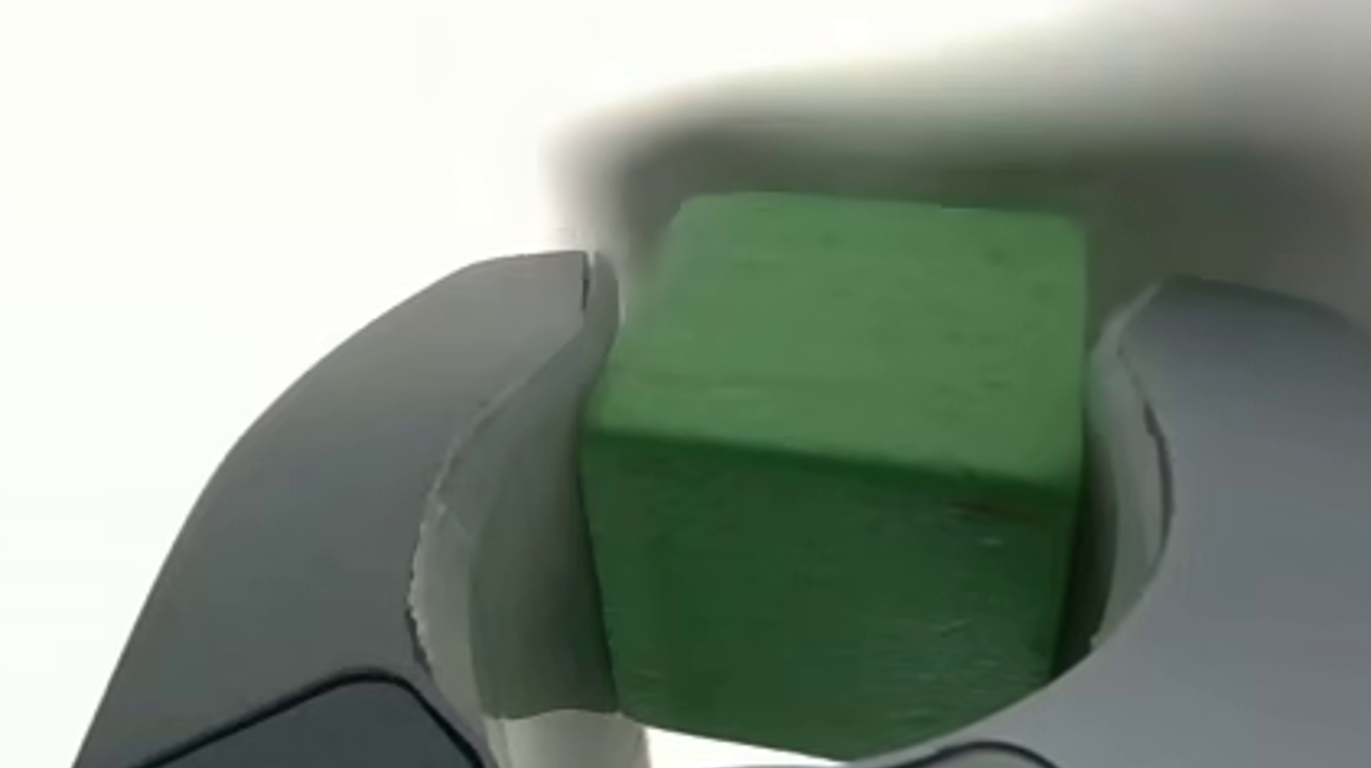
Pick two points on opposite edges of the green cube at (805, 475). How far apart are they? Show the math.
Actual span ~ 3.8 cm
Edge pixels: (582, 460), (1079, 494)
Span in the image = sqrt((1079 - 582)**2 + (494 - 460)**2) = 498 px
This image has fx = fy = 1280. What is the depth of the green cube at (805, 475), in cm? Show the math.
Depth = focal length * actual span / span in the image = 1280 * 3.8 / 498 = 9.8 cm
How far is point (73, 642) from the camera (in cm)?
27.6
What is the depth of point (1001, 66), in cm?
12.8
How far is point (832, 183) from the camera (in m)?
0.143
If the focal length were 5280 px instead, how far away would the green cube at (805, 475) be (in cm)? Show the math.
Depth = focal length * actual span / span in the image = 5280 * 3.8 / 498 = 40.3 cm
